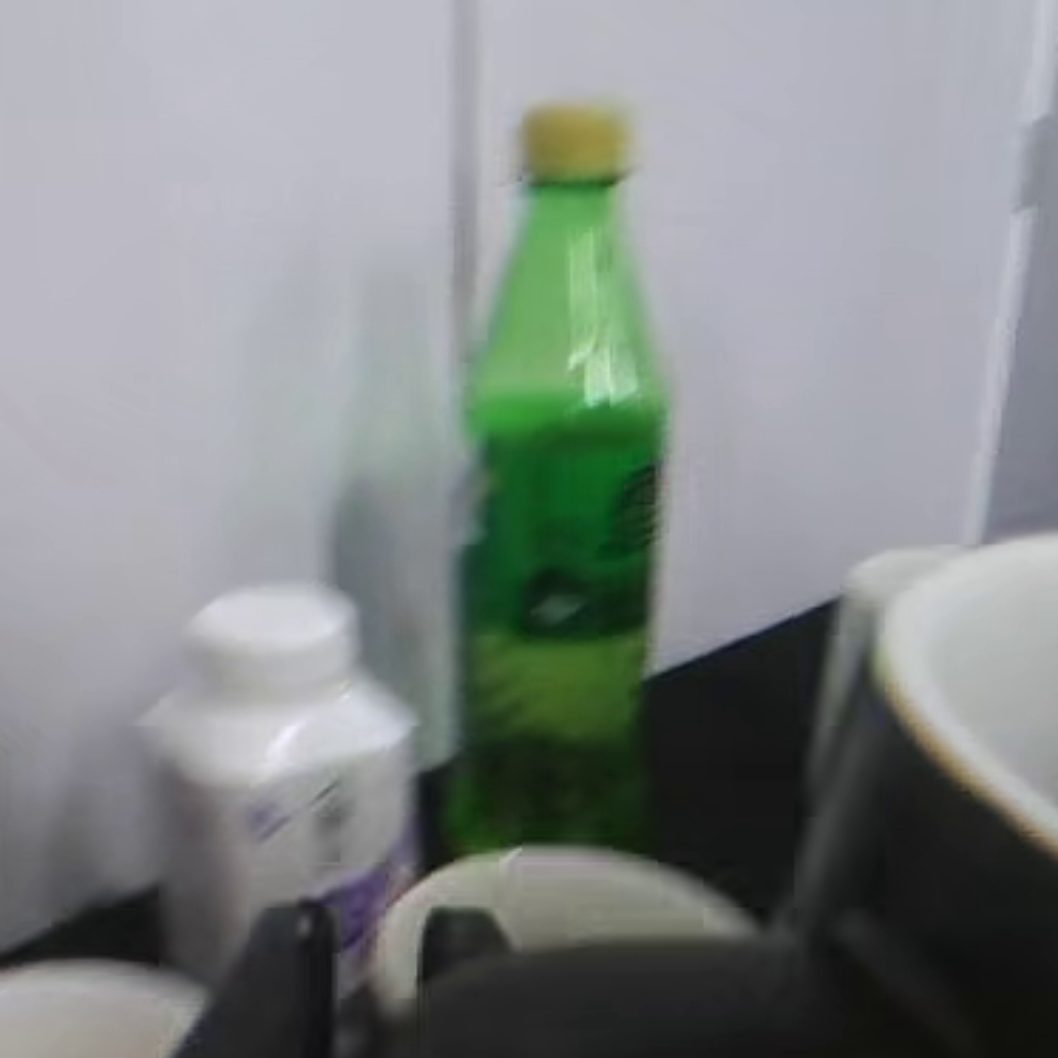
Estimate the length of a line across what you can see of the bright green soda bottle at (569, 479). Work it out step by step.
Real size ≈ 5.2 cm
Endpoints: (475, 476), (659, 482)
Size in the image = √((659 - 475)² + (482 - 476)²) = 184 px
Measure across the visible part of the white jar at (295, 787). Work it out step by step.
Real size ≈ 6.5 cm
Endpoints: (154, 787), (412, 787)
Size in the image = 412 - 154 = 258 px
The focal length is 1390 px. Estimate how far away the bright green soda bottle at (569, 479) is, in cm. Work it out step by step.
Depth = focal length × real size / size in the image = 1390 × 5.2 / 184 = 39.3 cm
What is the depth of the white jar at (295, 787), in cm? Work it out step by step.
Depth = focal length × real size / size in the image = 1390 × 6.5 / 258 = 35.0 cm
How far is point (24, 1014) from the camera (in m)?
0.266
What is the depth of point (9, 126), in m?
0.358
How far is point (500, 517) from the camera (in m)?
0.394
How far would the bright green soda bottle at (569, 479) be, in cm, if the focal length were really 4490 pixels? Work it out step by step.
Depth = focal length × real size / size in the image = 4490 × 5.2 / 184 = 126.9 cm
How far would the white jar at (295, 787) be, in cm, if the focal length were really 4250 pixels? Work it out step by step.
Depth = focal length × real size / size in the image = 4250 × 6.5 / 258 = 107.1 cm
